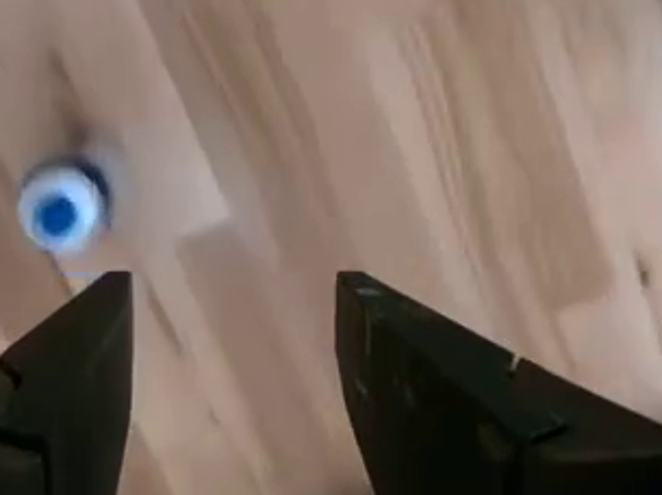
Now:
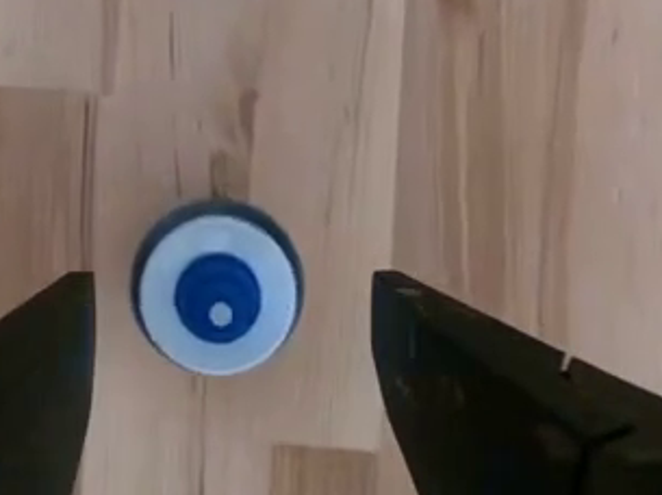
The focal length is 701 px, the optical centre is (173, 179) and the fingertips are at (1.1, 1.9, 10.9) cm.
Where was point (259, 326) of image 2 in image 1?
[80, 218]
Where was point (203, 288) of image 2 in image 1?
[50, 212]
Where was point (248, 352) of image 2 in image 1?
[81, 231]
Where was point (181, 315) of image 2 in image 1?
[47, 229]
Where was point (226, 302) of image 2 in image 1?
[61, 217]
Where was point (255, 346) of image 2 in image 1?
[77, 233]
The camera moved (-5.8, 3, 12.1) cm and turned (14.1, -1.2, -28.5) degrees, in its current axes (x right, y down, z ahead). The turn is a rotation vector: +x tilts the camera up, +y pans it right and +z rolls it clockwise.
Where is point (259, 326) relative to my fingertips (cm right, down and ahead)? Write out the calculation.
In image 1: (80, 218)
Lens distortion: small
With the camera's turn undone = (80, 218) rotated by (-14.1, 1.2, 28.5) degrees = (41, 341)
Disparity in x = 41 - 259 = -218 px
Pixels from centre = 41 - 173 = -132 px
Depth = (focal length × move right - pixels from centre × move ahead) / disparity = (701 × (-5.8) - (-132) × 12.1) / (-218) = (-4065.8 - (-1597.2)) / (-218) = -2468.6 / (-218) = 11.3 cm
Right of the camera = (x - centre x) × depth / focal length = (259 - 173) × 11.3 / 701 = 1.4 cm
Down from the camera = (y - centre y) × depth / focal length = (326 - 179) × 11.3 / 701 = 2.4 cm
From the fingertips = (right, down, depth) - fingertips = (1.4, 2.4, 11.3) - (1.1, 1.9, 10.9) = (0.3, 0.5, 0.4) cm
Is that point where the fingertips would close? yes
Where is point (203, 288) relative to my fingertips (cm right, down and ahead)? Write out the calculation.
In image 1: (50, 212)
Lens distortion: small
With the camera's turn undone = (50, 212) rotated by (-14.1, 1.2, 28.5) degrees = (17, 320)
Disparity in x = 17 - 203 = -186 px
Pixels from centre = 17 - 173 = -156 px
Depth = (focal length × move right - pixels from centre × move ahead) / disparity = (701 × (-5.8) - (-156) × 12.1) / (-186) = (-4065.8 - (-1887.6)) / (-186) = -2178.2 / (-186) = 11.7 cm
Right of the camera = (x - centre x) × depth / focal length = (203 - 173) × 11.7 / 701 = 0.5 cm
Down from the camera = (y - centre y) × depth / focal length = (288 - 179) × 11.7 / 701 = 1.8 cm
From the fingertips = (right, down, depth) - fingertips = (0.5, 1.8, 11.7) - (1.1, 1.9, 10.9) = (-0.6, -0.1, 0.8) cm
Is that point where the fingertips would close? maybe
